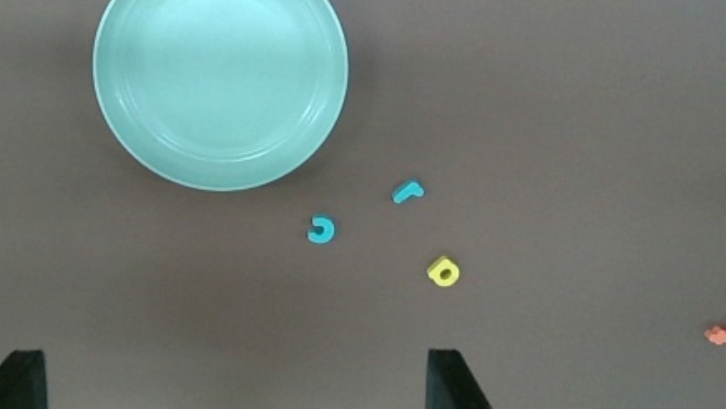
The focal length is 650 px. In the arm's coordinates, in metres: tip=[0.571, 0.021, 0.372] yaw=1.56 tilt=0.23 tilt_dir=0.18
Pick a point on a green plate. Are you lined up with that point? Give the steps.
Green plate: pixel (220, 50)
Going straight down, the gripper lands at: (245, 54)
Offset right in the picture ≈ -0.020 m
Offset up in the picture ≈ 0.004 m
Picture right, in the arm's axes = (cos(yaw), sin(yaw)) = (cos(1.56), sin(1.56)) = (0.011, 1.000)
Picture up, in the arm's axes = (-sin(yaw), cos(yaw)) = (-1.000, 0.011)
Move = offset right · picture right + offset up · picture up = -0.020 · (0.011, 1.000) + 0.004 · (-1.000, 0.011) = (-0.004, -0.020) m
Goal = tip + move = (0.571, 0.021) + (-0.004, -0.020) = (0.567, 0.001) m
Distance to move = √((-0.004)² + (-0.020)²) = 0.02040 m
Lined up (within 0.02 m)? 0.02040 ≥ 0.02, so no
